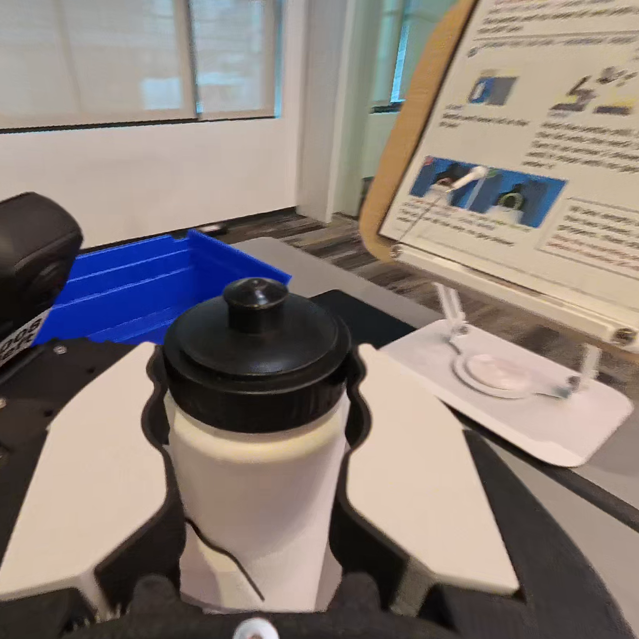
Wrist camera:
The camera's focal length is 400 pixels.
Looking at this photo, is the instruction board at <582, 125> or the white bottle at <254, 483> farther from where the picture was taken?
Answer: The instruction board.
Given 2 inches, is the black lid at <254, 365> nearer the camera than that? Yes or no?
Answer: No.
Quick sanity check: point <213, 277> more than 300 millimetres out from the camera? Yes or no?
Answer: Yes.
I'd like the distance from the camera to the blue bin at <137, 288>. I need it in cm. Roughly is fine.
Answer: About 51 centimetres.
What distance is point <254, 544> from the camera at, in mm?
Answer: About 139 millimetres.
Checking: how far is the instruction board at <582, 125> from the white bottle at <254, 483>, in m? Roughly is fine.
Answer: About 0.36 metres.
